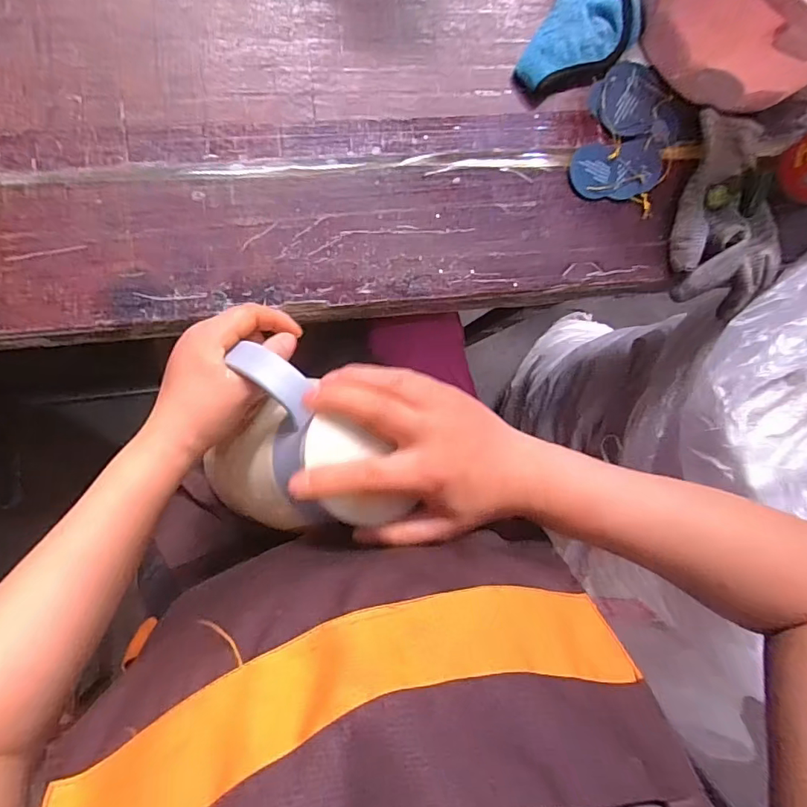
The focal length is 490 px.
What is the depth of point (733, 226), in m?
0.470
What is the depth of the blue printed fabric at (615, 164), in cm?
48.4
